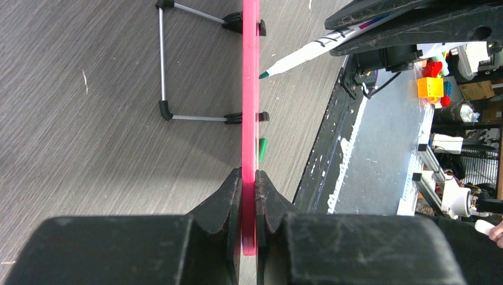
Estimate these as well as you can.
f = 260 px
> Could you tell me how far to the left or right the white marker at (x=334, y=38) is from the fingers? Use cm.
Right: 5.6 cm.
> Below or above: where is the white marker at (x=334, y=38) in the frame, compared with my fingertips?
Above.
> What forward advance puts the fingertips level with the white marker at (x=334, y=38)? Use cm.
Approx. 7.5 cm.
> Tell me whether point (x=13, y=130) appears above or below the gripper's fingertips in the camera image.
Above.
